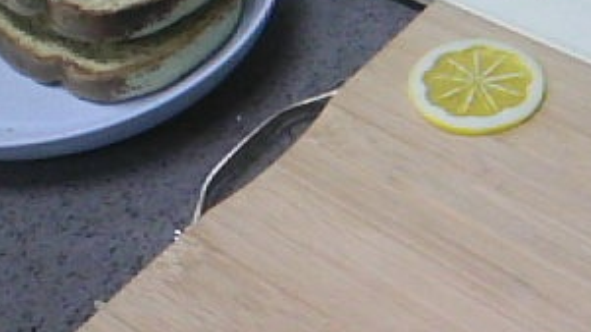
Q: How far does the yellow lemon slice lie from the point of view of this shot?
A) 93 millimeters
B) 880 millimeters
C) 197 millimeters
D) 416 millimeters
A: D
Q: What's the grasp width for the yellow lemon slice?
A) 59 millimeters
B) 18 millimeters
C) 106 millimeters
D) 33 millimeters
A: A
